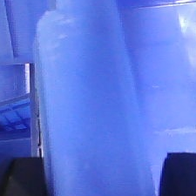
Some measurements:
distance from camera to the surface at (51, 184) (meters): 0.100
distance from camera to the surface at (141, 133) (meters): 0.105
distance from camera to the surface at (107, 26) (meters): 0.120
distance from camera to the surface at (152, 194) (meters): 0.098
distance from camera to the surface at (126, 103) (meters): 0.110
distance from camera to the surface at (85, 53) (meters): 0.117
